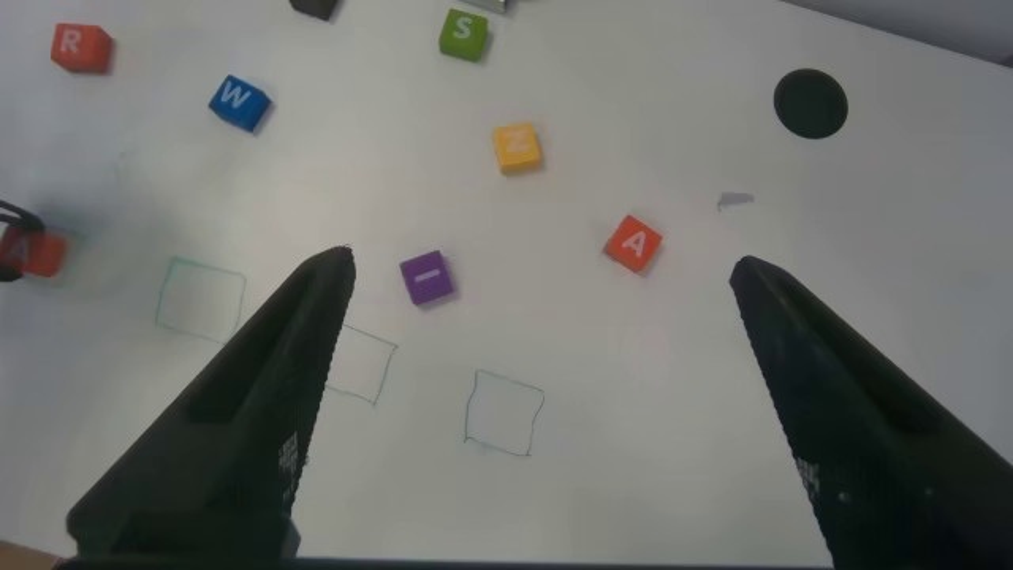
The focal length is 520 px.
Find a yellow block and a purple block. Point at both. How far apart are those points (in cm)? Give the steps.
Yellow block: at (515, 140), depth ≈ 37.1 cm
Purple block: at (423, 269), depth ≈ 35.5 cm
Gap across the image ≈ 11.4 cm
Depth gap = 37.1 − 35.5 = 1.6 cm
Distance = √(gap across the image² + depth gap²) = √(11.4² + 1.6²) = 11.5 cm
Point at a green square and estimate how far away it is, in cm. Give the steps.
Position in the image: (466, 29)
Opposite edges: (443, 30), (485, 41)
Apparent size = √((485 − 443)² + (41 − 30)²) = 43 px
Real size ≈ 3.2 cm
Distance = focal length × real size ÷ apparent size = 520 × 3.2 ÷ 43 = 38.7 cm
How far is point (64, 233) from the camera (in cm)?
36.7
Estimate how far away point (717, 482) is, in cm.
35.5
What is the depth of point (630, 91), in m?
0.398
